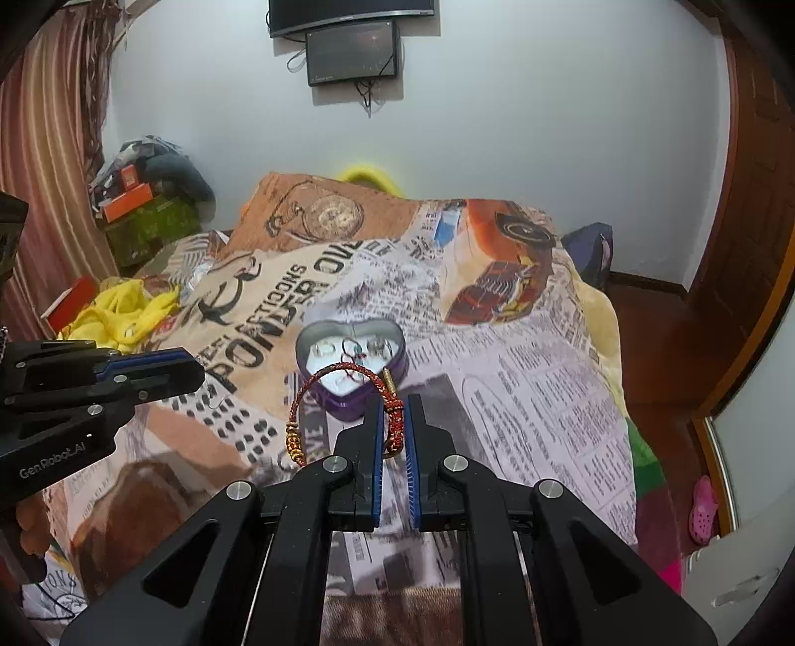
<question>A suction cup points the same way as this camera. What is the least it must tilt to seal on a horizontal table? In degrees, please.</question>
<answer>52</answer>
